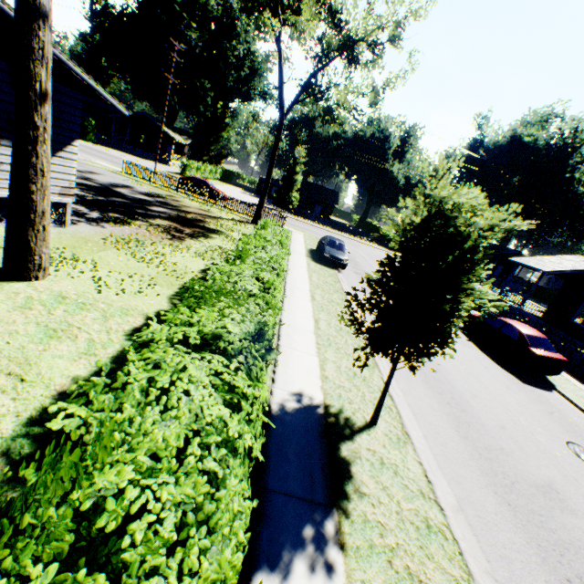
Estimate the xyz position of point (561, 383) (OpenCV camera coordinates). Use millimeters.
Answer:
(11969, 4071, 12961)

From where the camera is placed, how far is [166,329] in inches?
121

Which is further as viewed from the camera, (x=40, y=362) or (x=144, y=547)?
(x=40, y=362)

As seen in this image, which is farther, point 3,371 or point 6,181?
point 6,181

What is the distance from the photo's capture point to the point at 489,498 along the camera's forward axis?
5.55 metres

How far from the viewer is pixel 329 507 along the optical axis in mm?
4227

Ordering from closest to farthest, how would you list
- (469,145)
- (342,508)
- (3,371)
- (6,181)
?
(342,508), (3,371), (6,181), (469,145)

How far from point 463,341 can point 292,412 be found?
11.8 meters

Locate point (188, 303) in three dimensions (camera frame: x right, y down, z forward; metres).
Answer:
(-1.52, 0.17, 4.30)

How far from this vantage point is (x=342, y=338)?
9.67m

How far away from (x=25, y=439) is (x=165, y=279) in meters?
6.18

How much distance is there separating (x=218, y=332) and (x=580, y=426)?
42.2 ft

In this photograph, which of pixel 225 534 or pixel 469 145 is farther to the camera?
pixel 469 145

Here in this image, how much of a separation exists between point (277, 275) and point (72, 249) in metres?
7.17

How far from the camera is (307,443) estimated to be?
5180 mm

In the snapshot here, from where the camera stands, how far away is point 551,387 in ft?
40.7

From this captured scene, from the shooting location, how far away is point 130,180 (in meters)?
24.7

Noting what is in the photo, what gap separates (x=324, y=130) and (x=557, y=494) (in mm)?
77279

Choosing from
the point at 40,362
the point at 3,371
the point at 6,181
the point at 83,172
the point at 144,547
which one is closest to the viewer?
the point at 144,547

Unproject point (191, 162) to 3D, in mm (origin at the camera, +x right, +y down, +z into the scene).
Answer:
(-14741, -18876, 42688)

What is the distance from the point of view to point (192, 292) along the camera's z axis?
4.57 m

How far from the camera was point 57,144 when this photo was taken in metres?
9.32

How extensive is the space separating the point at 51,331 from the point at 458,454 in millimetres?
8839
